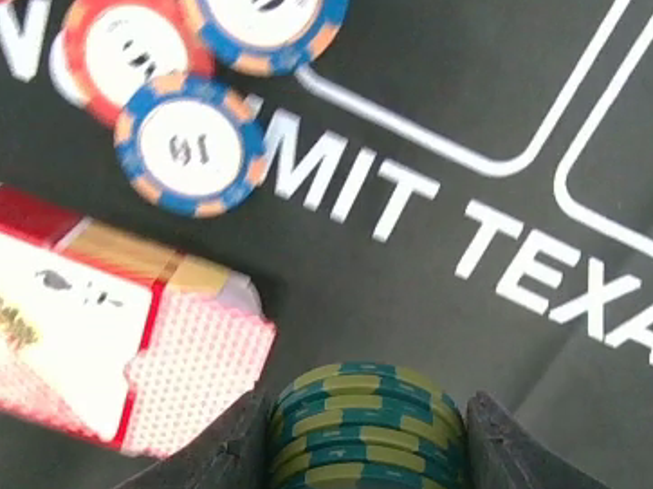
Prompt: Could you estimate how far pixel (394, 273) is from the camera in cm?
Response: 21.3

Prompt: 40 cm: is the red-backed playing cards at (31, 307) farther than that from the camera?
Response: no

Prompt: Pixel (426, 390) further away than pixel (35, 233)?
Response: no

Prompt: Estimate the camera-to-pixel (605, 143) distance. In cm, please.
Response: 18.8

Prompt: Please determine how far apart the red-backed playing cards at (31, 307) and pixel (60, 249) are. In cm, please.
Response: 2.1

